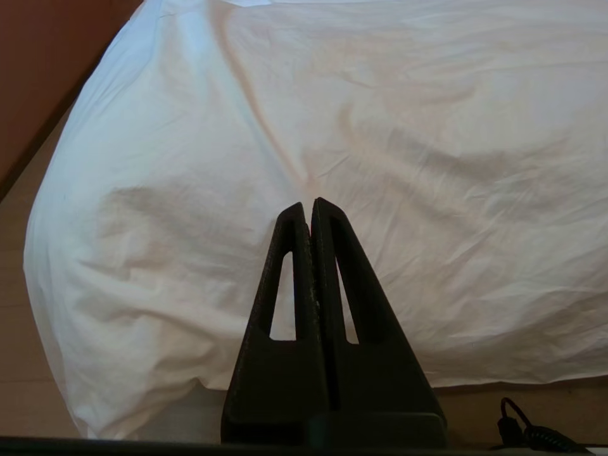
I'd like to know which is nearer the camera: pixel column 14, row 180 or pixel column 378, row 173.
Pixel column 378, row 173
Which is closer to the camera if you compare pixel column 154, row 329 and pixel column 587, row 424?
Pixel column 154, row 329
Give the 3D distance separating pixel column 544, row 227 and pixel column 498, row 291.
6.5 cm
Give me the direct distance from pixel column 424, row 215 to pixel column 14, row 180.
137.7 cm
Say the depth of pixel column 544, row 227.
35.9 cm
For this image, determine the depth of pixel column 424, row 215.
35.9 cm
